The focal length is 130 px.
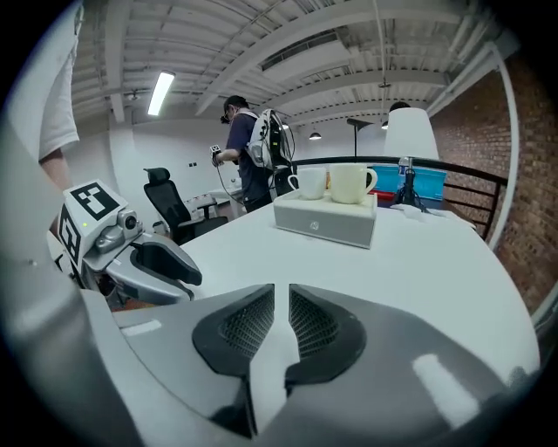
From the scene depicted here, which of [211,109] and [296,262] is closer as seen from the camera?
[296,262]

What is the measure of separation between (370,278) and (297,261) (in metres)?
0.127

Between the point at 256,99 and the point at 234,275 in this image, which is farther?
the point at 256,99

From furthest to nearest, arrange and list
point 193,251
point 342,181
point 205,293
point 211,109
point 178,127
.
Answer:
point 211,109
point 178,127
point 193,251
point 342,181
point 205,293

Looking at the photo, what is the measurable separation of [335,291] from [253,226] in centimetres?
30.1

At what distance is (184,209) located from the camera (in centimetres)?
128.4

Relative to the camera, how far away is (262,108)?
11.232ft

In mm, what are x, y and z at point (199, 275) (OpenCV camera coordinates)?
(-109, 72, 152)

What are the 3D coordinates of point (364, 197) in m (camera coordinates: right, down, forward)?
(0.216, -0.060, 0.303)

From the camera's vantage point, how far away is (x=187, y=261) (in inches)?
6.21

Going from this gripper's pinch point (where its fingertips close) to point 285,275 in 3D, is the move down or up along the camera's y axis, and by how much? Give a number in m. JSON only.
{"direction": "down", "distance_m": 0.038}

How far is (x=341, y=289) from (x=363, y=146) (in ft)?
18.451

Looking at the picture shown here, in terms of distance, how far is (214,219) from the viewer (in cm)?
134.2

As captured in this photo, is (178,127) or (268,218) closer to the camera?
(268,218)

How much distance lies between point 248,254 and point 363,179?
299 millimetres

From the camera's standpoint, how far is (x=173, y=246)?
6.50 inches

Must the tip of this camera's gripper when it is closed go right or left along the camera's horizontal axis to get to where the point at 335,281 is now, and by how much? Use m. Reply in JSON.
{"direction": "right", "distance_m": 0.091}

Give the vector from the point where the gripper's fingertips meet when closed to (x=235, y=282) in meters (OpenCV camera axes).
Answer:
(-0.070, 0.051, 0.100)

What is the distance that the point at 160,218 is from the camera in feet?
8.231

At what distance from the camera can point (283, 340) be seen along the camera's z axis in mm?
117

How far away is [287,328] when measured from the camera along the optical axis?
130 mm

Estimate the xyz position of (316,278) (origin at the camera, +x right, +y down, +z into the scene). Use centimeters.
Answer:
(5.6, 9.2, 19.6)

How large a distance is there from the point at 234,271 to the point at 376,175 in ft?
1.080

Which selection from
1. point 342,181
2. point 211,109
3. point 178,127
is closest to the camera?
point 342,181

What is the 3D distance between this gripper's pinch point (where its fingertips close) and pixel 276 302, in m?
0.085

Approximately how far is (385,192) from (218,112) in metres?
4.696

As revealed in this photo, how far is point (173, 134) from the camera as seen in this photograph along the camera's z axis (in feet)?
7.944
